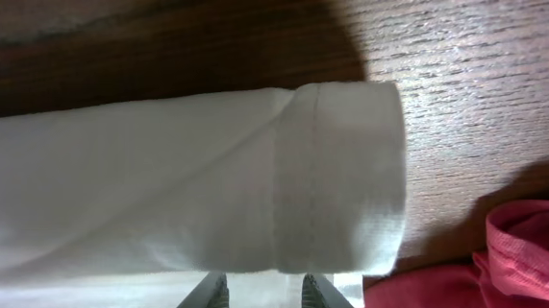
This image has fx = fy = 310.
Where along the depth axis is the cloth at (499,301), counting from the camera, in inches?
=> Around 5.2 inches.
Which direction along the image's vertical axis must the gripper shift to point at the cloth at (499,301)?
=> Down.
Checking alignment with the cloth at (499,301): does the arm go left or right?
=> Right.
